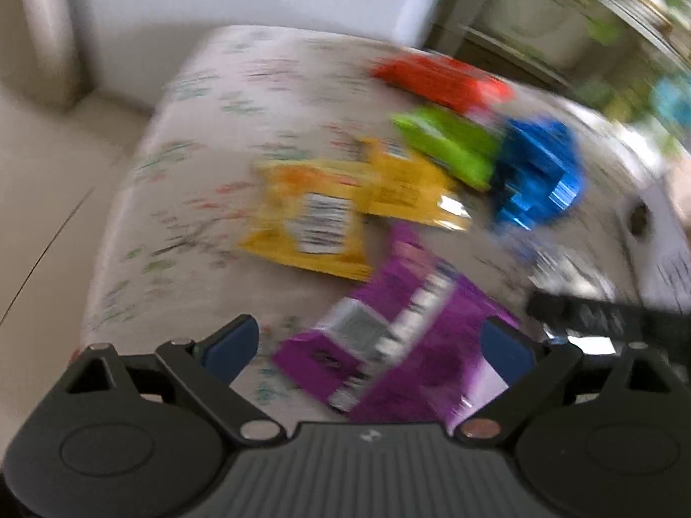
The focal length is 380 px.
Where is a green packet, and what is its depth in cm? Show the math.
Location: (465, 148)
Opposite edges: (405, 113), (494, 167)
Size in pixels = √((494 − 405)² + (167 − 113)²) = 104 px
Real size ≈ 7.0 cm
Distance = focal length × real size / size in pixels = 380 × 7.0 / 104 = 25.6 cm
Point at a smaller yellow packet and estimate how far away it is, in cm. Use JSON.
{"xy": [409, 187], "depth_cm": 21.6}
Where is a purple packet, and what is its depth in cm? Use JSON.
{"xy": [395, 353], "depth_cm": 15.9}
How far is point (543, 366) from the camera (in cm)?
8.1
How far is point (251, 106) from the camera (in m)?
0.25
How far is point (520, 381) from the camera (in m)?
0.07
